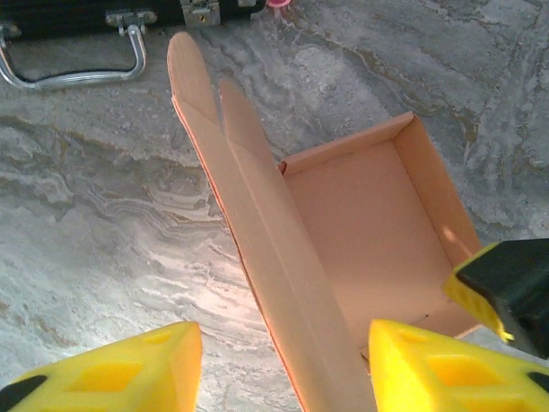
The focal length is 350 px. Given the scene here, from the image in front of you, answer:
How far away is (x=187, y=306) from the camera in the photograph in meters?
0.26

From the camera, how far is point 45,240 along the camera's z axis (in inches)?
10.02

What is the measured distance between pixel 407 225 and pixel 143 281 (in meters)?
0.20

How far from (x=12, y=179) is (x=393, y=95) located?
30.5cm

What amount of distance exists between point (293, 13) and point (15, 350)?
33.3 cm

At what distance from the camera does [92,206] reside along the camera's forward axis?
26.1cm

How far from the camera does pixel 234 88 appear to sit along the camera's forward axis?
278mm

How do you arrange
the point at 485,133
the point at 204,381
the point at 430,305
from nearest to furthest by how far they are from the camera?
the point at 204,381 < the point at 430,305 < the point at 485,133

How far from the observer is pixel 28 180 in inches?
10.23

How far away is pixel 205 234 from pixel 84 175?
101mm

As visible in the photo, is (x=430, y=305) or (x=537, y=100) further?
(x=537, y=100)

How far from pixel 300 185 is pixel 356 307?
102 millimetres

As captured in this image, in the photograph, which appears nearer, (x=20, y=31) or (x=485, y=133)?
(x=20, y=31)

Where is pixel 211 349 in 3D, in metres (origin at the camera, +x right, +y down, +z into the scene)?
(-0.045, 0.103, 0.252)

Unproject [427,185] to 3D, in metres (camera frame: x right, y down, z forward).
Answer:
(0.118, -0.016, 0.271)

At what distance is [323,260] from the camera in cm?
26.8

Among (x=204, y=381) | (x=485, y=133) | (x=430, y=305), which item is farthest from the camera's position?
(x=485, y=133)

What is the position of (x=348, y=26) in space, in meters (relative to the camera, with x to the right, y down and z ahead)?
(0.064, -0.154, 0.301)

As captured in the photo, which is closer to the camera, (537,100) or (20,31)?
(20,31)

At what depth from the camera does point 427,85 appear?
0.30m

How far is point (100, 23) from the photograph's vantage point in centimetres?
25.9

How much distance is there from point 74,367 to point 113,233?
0.21 m

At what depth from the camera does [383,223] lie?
27.6 cm
